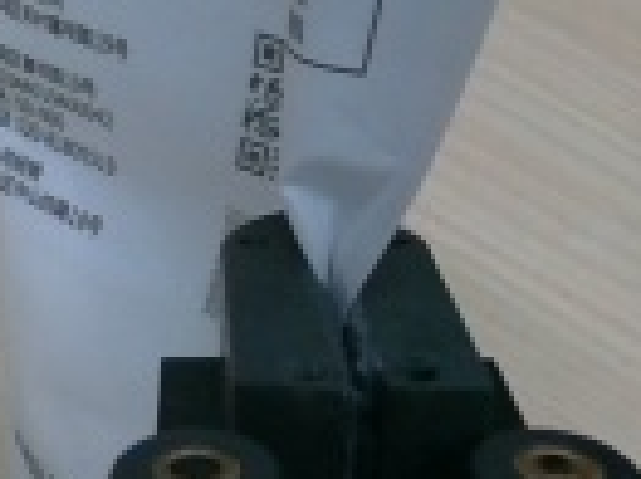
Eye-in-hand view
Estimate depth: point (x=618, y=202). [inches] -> 10.6
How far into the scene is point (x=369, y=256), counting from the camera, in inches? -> 3.6
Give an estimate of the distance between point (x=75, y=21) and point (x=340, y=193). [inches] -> 1.3
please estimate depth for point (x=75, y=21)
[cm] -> 10.4
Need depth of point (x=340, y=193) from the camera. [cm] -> 9.3
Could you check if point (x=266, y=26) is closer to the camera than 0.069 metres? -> no
